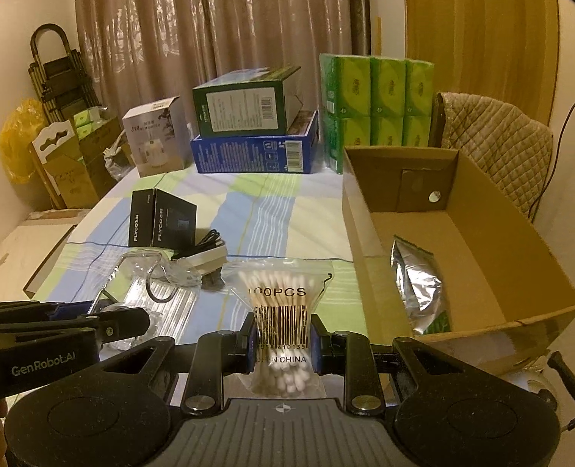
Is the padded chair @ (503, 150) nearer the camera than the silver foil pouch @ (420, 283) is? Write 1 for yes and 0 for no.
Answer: 0
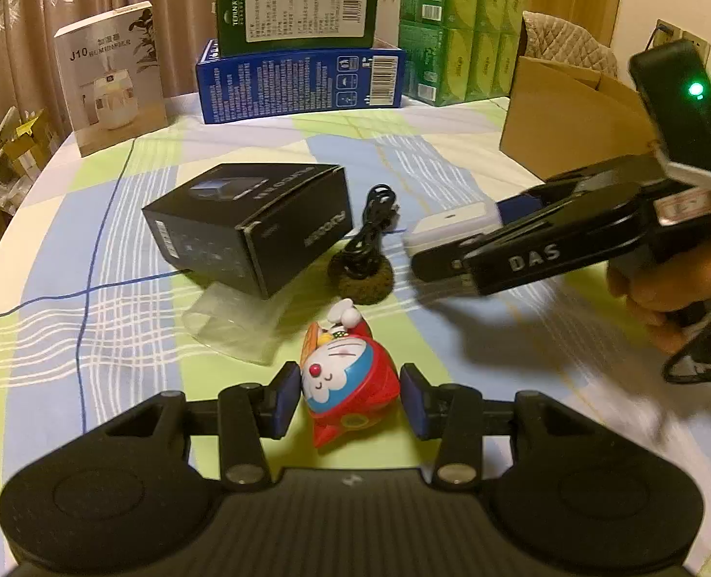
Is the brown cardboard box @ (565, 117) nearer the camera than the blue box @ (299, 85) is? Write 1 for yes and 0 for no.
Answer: 1
